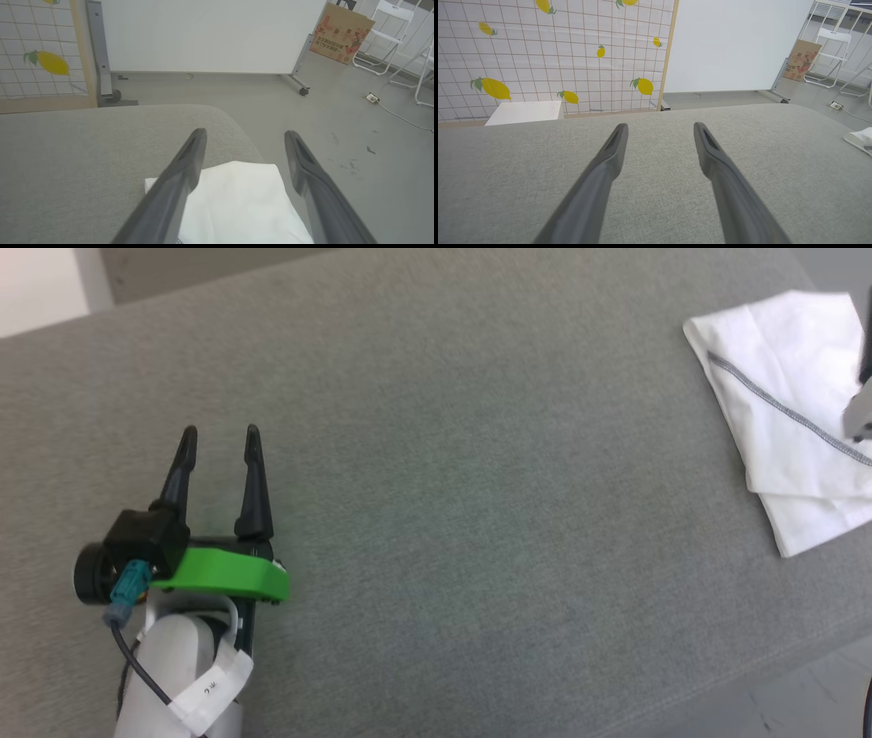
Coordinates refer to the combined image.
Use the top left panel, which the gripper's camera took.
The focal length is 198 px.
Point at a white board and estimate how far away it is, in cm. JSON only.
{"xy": [205, 20], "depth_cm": 92.8}
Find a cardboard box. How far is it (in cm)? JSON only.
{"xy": [342, 33], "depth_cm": 204.5}
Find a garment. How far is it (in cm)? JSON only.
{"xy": [237, 209], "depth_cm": 24.7}
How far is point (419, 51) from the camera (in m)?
2.275
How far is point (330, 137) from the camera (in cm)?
110.3
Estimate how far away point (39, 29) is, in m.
0.571
